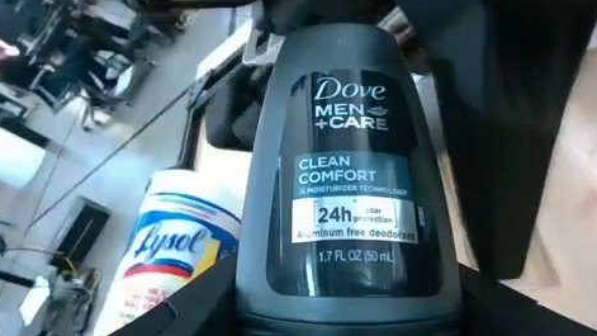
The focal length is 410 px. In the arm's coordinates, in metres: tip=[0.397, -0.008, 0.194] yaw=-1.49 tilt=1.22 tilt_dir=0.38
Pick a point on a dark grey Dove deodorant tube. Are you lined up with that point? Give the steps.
Dark grey Dove deodorant tube: pixel (343, 180)
Spot straight below the gripper: (338, 268)
Offset right in the picture: about 0.022 m
Offset up in the picture: about -0.005 m (measured in the arm's xy plane; from this camera angle, the point appears above the landing spot)
Picture right, in the arm's axes = (cos(yaw), sin(yaw)) = (cos(-1.49), sin(-1.49)) = (0.081, -0.997)
Picture up, in the arm's axes = (-sin(yaw), cos(yaw)) = (0.997, 0.081)
Move = offset right * picture right + offset up * picture up = 0.022 * (0.081, -0.997) + (-0.005) * (0.997, 0.081) = (-0.003, -0.022) m
New position = tip + move = (0.397, -0.008) + (-0.003, -0.022) = (0.394, -0.030) m
Length of the move = sqrt((-0.003)^2 + (-0.022)^2) = 0.022 m
Lined up (within 0.02 m)? 0.022 >= 0.02, so no
